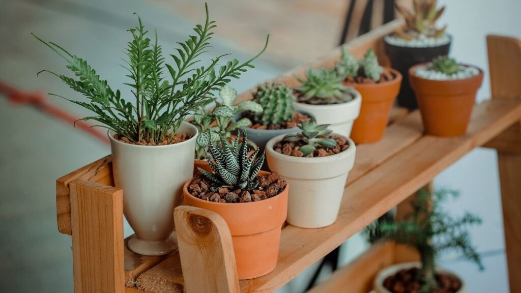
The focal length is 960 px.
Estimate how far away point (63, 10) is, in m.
1.221
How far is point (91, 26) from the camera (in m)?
1.251
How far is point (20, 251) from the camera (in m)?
1.243
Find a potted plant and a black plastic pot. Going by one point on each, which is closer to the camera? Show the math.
Potted plant: at (151, 124), depth ≈ 90.8 cm
Black plastic pot: at (408, 62), depth ≈ 143.0 cm
Depths: 90.8 < 143.0
Closer: potted plant
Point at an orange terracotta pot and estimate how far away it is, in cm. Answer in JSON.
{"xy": [251, 229], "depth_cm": 89.9}
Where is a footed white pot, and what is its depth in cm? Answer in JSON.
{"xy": [153, 188], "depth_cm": 94.1}
